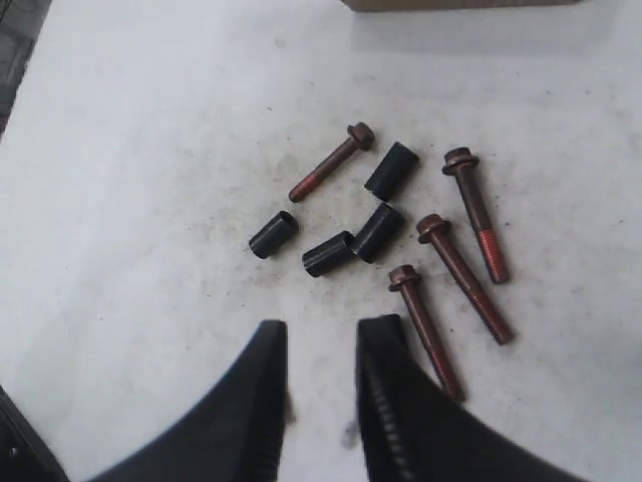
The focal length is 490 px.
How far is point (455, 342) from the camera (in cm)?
26.0
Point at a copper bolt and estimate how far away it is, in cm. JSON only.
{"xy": [362, 136], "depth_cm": 30.6}
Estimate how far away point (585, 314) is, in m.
0.229
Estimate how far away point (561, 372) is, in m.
0.229
